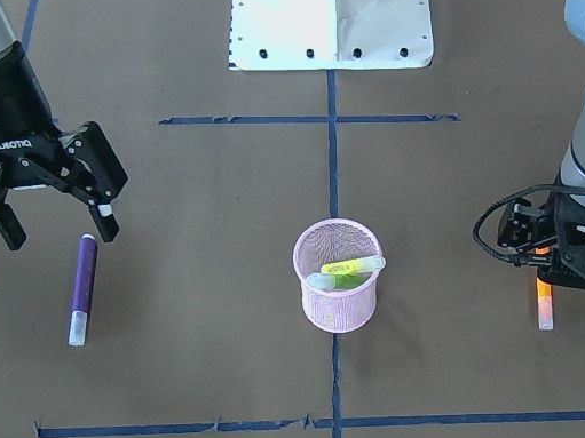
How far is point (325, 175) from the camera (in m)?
0.961
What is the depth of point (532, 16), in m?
1.077
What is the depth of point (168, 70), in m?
1.016
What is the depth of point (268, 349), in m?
0.868
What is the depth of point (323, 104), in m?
1.009
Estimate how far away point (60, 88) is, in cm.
99.9
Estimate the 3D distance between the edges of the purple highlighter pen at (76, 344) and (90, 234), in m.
0.132
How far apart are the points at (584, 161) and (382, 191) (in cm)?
35.0
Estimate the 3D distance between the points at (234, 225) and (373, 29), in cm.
33.5
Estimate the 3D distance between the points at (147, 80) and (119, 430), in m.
0.464
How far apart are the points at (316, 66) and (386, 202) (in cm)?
22.0
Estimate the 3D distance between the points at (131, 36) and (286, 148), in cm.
27.3
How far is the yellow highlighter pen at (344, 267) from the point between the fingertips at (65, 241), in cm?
27.5
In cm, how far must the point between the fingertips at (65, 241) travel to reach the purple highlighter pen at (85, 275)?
17.8
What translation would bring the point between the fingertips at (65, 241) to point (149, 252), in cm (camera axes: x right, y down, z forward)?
1.3, -1.0, 20.1
